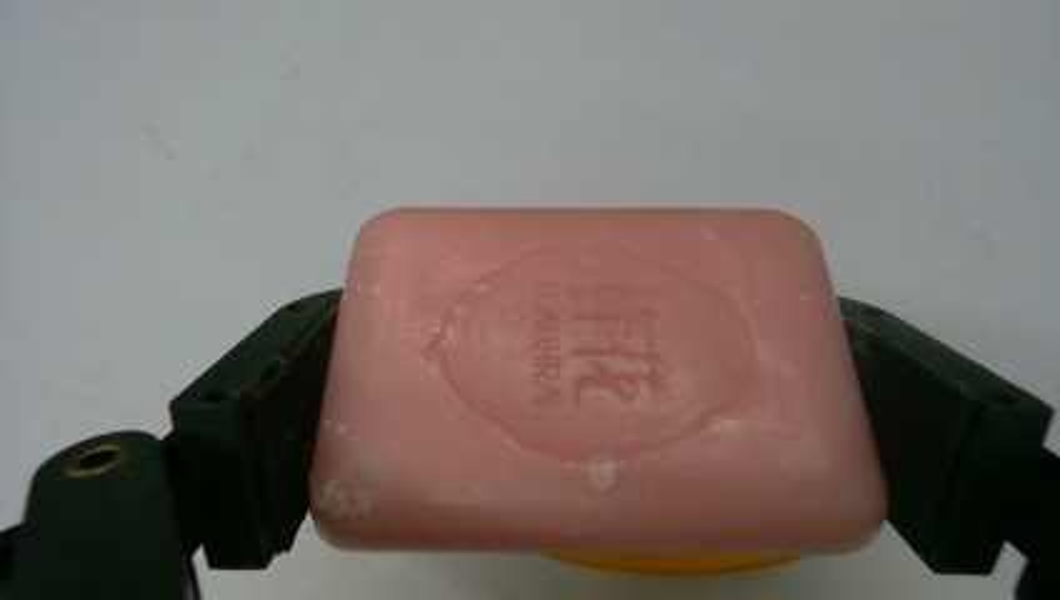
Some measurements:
The physical length of the soap bar comes to roughly 0.073 m.
The physical width of the soap bar comes out to 0.049 m.
From the viewpoint of this photo, the soap bar is 0.073 m away.
